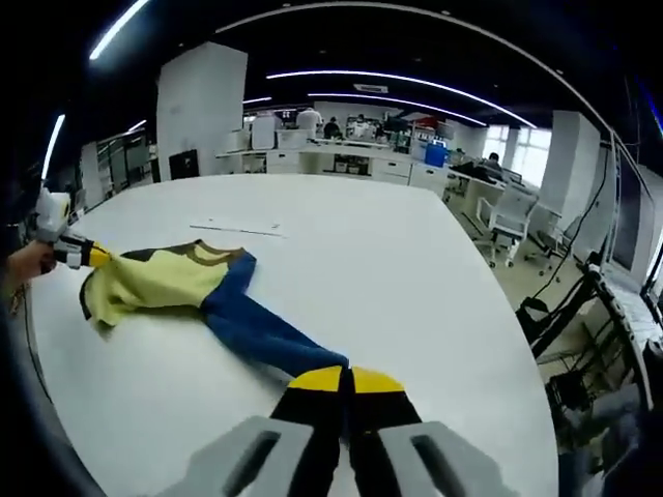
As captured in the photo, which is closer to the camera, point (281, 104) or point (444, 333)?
point (444, 333)

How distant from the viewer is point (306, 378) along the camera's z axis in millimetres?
94

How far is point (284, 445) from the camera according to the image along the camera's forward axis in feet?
0.15

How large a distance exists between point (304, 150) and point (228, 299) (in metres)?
2.22

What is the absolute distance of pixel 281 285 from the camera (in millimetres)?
322

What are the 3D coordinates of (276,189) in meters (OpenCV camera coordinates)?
(-0.239, -0.276, 0.737)

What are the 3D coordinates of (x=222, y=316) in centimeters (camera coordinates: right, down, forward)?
(-15.1, 6.4, 24.1)

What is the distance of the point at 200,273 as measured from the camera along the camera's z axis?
12.13 inches

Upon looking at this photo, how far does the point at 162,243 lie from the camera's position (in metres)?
0.40

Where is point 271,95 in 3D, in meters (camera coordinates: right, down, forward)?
(-1.999, -4.868, 4.610)

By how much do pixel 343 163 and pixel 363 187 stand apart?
4042 millimetres

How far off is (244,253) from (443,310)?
13.82 inches

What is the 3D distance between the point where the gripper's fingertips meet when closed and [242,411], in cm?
14.1

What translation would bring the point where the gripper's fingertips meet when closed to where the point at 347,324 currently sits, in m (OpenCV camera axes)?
(-0.004, 0.019, 0.141)

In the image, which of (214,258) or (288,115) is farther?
(288,115)

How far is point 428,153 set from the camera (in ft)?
6.78

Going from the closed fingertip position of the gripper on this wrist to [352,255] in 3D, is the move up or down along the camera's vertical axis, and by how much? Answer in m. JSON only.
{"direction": "up", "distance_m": 0.075}

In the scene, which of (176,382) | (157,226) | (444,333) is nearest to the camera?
(176,382)

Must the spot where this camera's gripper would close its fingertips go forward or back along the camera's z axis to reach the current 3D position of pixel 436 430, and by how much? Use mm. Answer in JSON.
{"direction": "back", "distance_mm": 76}

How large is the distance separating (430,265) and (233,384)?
378mm

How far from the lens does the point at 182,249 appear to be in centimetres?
37.1

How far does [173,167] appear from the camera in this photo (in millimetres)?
1912

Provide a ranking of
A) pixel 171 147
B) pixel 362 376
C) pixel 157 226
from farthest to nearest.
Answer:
pixel 171 147 → pixel 157 226 → pixel 362 376

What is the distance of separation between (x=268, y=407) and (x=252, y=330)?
0.287 feet

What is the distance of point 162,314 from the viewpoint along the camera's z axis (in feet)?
0.78

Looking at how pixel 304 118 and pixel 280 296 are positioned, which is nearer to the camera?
pixel 280 296

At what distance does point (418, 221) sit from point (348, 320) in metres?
0.42
